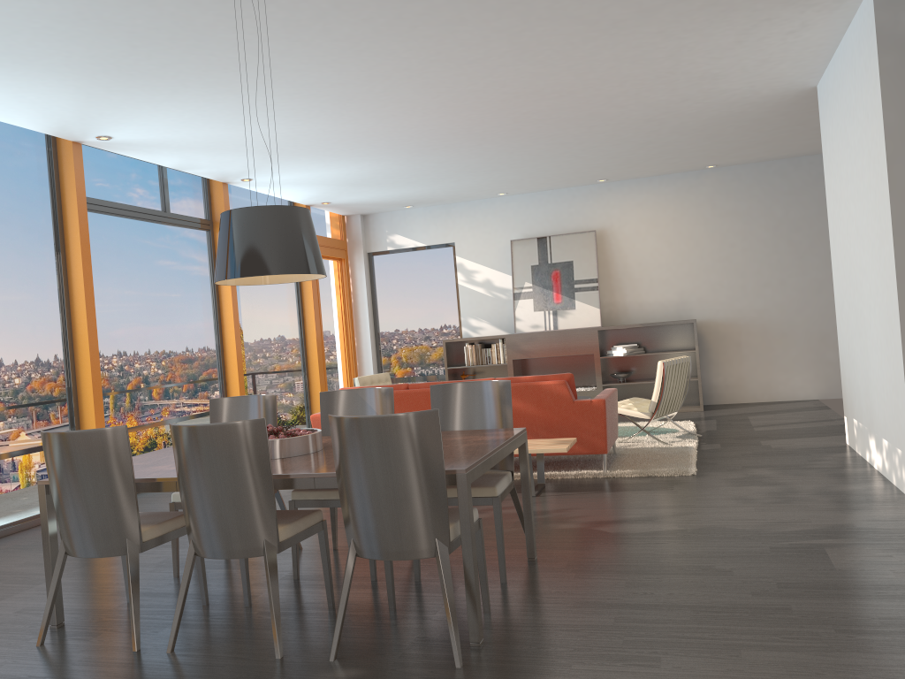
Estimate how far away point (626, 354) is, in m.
10.363
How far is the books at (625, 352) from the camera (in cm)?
1038.2
